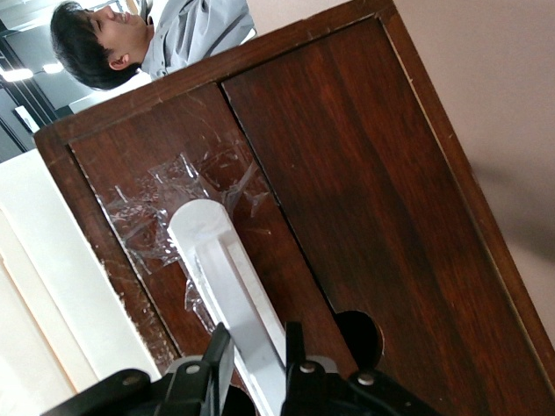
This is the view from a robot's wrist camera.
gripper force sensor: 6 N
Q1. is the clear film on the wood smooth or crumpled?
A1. crumpled

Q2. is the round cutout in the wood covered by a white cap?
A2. No, the cutout is uncovered and looks dark inside.

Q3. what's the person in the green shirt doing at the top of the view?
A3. the shirt is grey, not green

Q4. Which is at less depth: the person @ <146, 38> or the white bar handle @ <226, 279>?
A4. the white bar handle

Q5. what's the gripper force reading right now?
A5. 6 N

